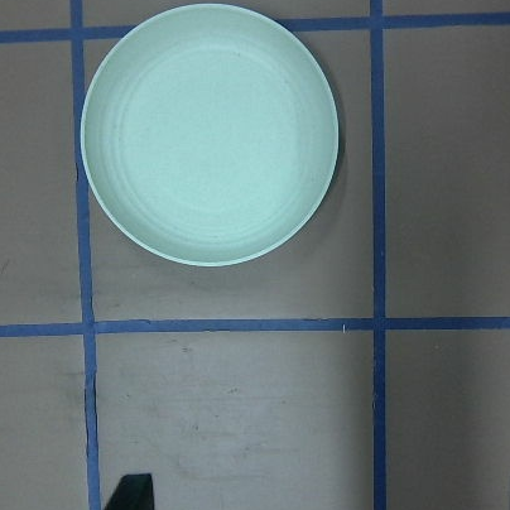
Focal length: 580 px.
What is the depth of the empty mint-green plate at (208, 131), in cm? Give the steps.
Actual size ≈ 19.8 cm
Edges: (210, 4), (210, 265)
Size in pixels = 265 - 4 = 261 px
Depth = focal length · actual size / size in pixels = 580 · 19.8 / 261 = 44.0 cm
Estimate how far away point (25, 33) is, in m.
0.475
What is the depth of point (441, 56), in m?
0.461
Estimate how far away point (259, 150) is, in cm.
46.9
